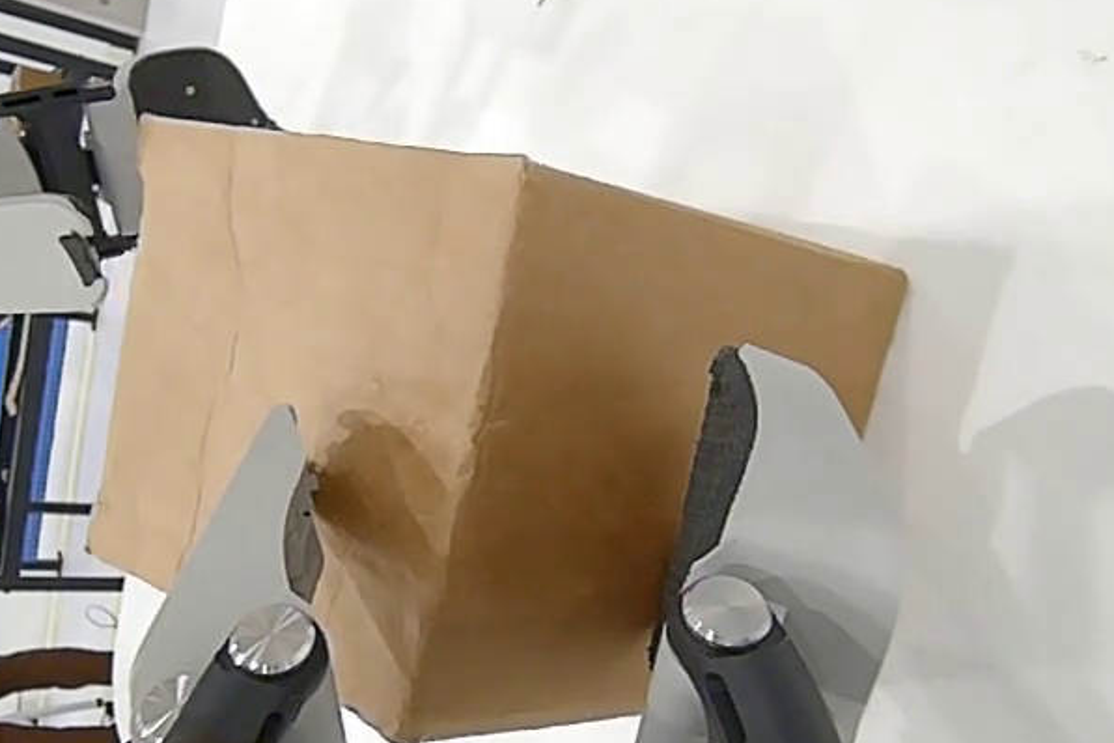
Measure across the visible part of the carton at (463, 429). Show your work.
Actual span ≈ 7.5 cm
Edge pixels: (377, 727), (541, 164)
Span in pixels = √((541 - 377)² + (727 - 164)²) = 586 px
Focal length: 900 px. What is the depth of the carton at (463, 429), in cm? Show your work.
Distance = focal length × actual span / span in pixels = 900 × 7.5 / 586 = 11.5 cm
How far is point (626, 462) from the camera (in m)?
0.118
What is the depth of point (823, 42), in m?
0.173
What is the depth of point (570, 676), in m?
0.125
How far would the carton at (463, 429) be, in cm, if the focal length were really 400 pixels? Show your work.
Distance = focal length × actual span / span in pixels = 400 × 7.5 / 586 = 5.1 cm
